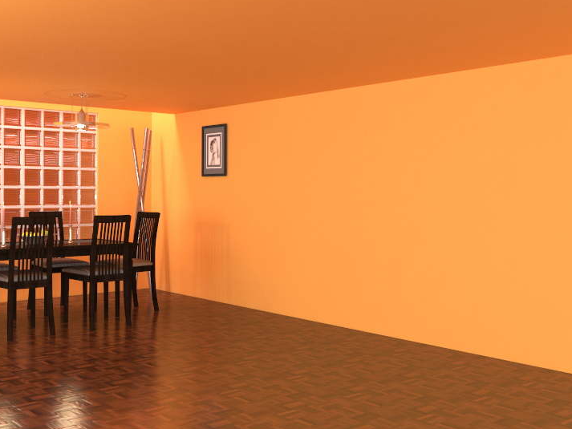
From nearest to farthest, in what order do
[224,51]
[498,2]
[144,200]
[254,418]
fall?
[498,2]
[254,418]
[224,51]
[144,200]

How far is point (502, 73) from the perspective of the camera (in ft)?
13.7

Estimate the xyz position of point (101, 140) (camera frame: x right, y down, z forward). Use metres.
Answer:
(-1.77, -0.71, 6.72)

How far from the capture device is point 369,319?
497 cm

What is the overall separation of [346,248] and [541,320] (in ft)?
4.97

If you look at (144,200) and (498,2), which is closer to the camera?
(498,2)

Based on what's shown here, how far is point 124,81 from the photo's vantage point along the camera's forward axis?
4.75m

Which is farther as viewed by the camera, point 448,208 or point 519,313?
point 448,208

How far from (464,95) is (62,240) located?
128 inches

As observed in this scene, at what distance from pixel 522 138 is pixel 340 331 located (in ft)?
5.98

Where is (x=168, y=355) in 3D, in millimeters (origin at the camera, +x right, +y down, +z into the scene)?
(-697, 832, 4210)

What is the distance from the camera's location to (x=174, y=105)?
608 centimetres

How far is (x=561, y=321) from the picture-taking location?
3.94m

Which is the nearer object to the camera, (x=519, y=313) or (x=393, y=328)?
(x=519, y=313)

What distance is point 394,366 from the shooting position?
4.01 metres

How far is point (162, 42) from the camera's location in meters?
3.50

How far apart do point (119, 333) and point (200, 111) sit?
7.91 feet

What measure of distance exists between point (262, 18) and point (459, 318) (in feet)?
7.68

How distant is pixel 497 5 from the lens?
9.29 feet

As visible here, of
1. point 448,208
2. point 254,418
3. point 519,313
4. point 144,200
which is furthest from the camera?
point 144,200

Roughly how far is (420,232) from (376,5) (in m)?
2.10

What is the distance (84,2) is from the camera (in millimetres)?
2748

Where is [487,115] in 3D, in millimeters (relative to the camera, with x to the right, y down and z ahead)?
(1193, -586, 4246)
